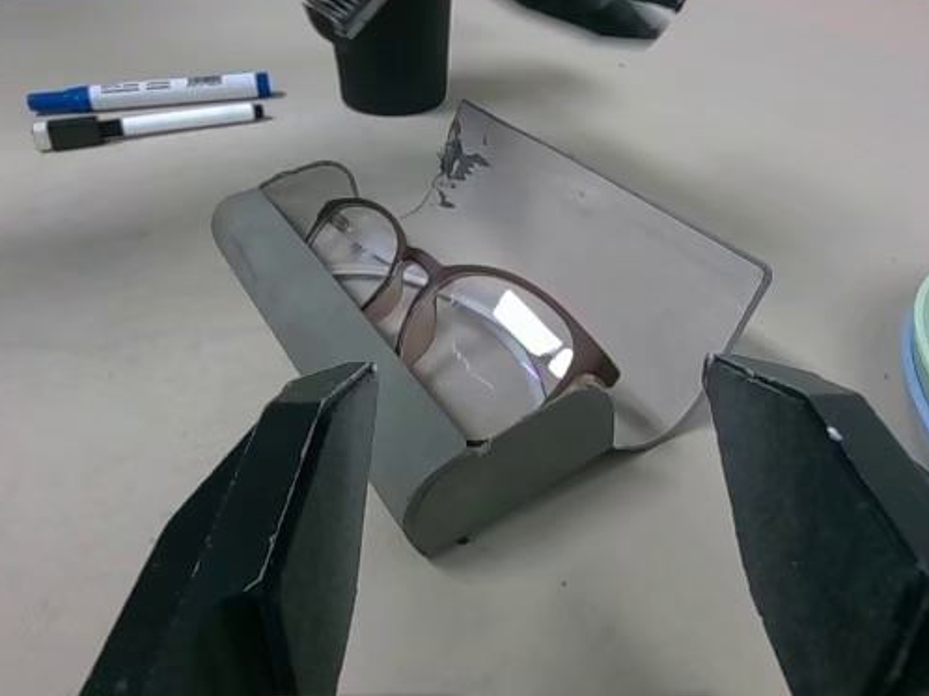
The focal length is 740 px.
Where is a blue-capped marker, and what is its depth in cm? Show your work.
Location: (249, 84)
Endpoints: (29, 103), (269, 84)
Size in the image = √((269 - 29)² + (103 - 84)²) = 241 px
True size ≈ 11.8 cm
Distance from the camera = focal length · true size / size in the image = 740 · 11.8 / 241 = 36.2 cm
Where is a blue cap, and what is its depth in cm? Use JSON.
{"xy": [58, 101], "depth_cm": 35.1}
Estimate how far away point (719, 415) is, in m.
0.100
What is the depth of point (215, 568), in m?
0.062
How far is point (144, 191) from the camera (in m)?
0.326
